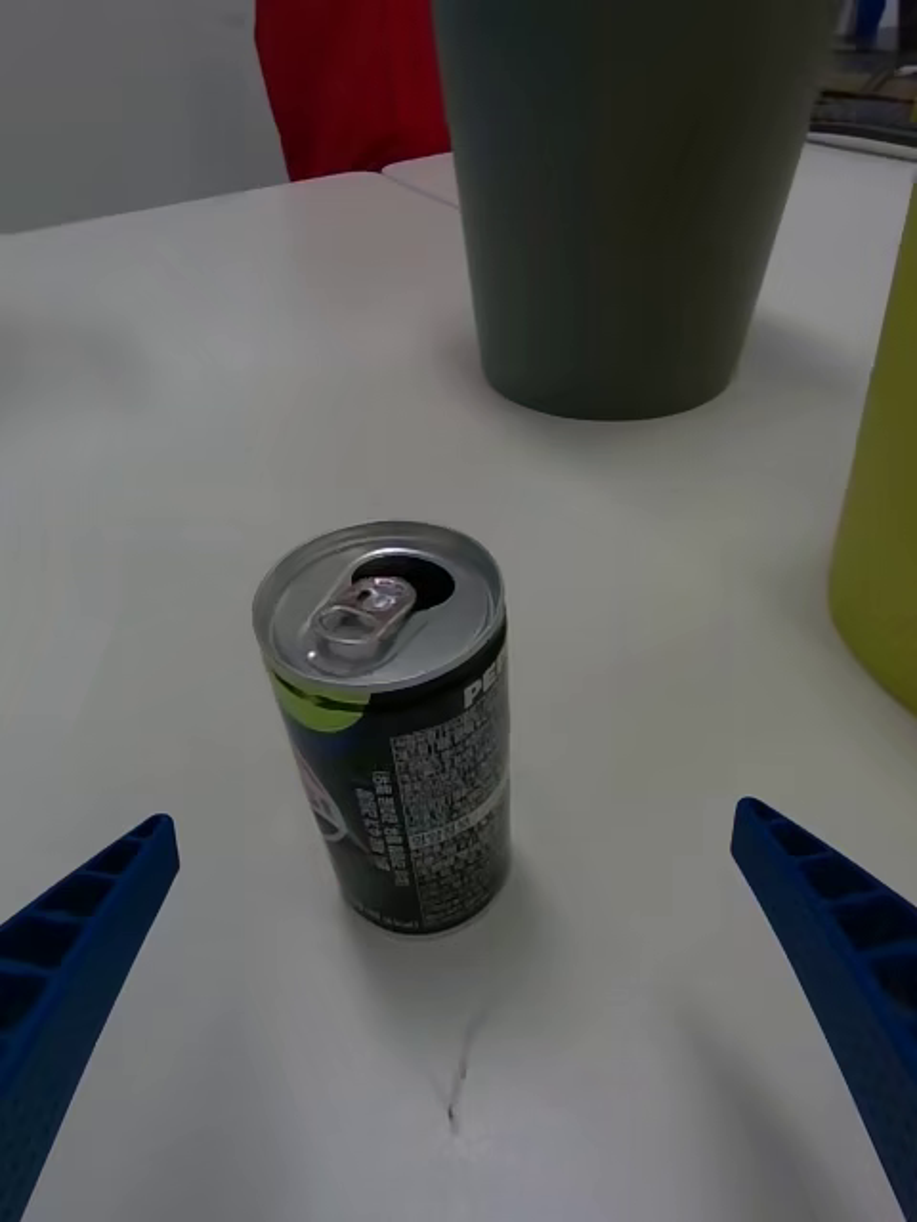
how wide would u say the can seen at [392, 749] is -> 1.9 inches
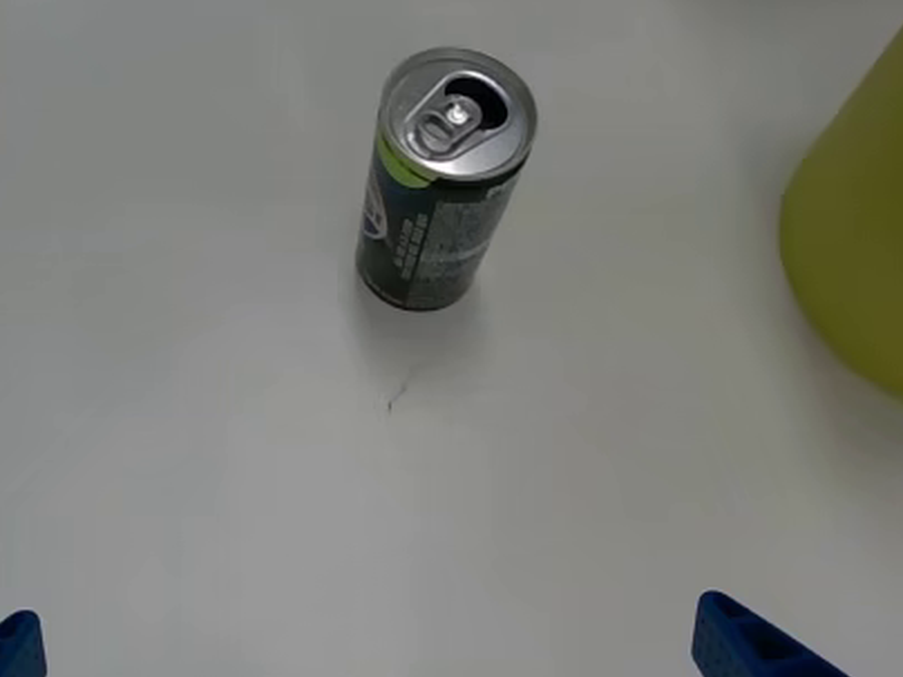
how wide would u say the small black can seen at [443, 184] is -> 1.9 inches
